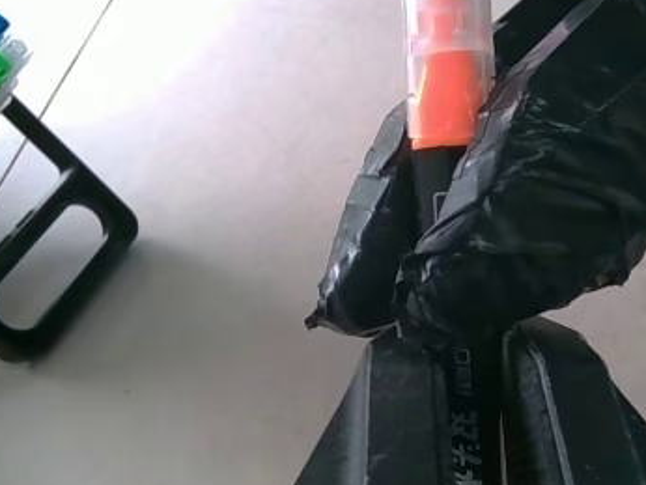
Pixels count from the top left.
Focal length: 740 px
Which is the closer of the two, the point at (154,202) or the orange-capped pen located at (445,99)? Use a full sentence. Between the point at (154,202) and the orange-capped pen located at (445,99), the one that comes first in depth is the orange-capped pen located at (445,99).
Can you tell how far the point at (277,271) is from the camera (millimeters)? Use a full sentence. Relative to the camera, the point at (277,271) sits at a depth of 287 millimeters.
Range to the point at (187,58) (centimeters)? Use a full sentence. In this image, the depth of the point at (187,58) is roughly 42.1 centimeters.
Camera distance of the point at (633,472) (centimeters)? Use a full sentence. Measured from the camera, the point at (633,472) is 6.1 centimeters away.
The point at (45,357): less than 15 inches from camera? yes
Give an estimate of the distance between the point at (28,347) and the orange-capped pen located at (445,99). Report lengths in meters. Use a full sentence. The point at (28,347) and the orange-capped pen located at (445,99) are 0.225 meters apart.
